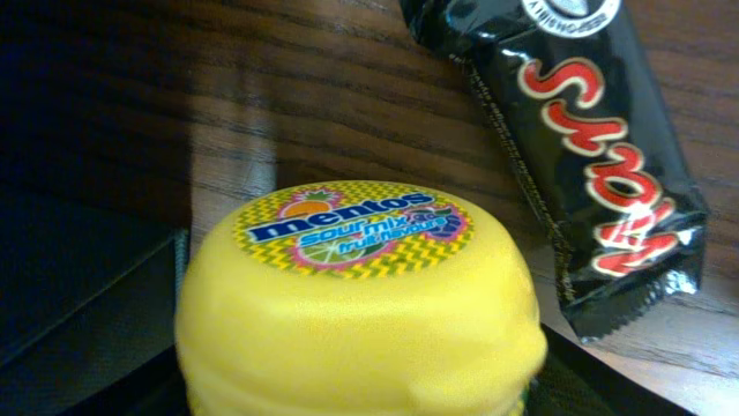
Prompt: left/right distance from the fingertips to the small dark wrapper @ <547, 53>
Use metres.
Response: Something like 0.029 metres to the right.

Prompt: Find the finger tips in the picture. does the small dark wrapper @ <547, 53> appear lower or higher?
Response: The small dark wrapper @ <547, 53> is higher in the picture.

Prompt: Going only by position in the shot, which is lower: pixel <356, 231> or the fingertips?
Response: In the shot, the fingertips appear lower than pixel <356, 231>.

